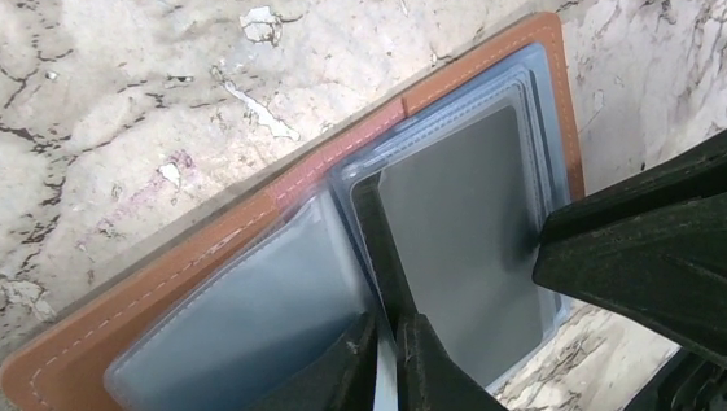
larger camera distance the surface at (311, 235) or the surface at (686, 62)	The surface at (686, 62).
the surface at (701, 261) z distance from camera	13.6 cm.
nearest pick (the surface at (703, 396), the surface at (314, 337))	The surface at (314, 337).
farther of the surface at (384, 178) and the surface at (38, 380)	The surface at (384, 178).
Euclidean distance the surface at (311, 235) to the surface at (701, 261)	9.9 cm.
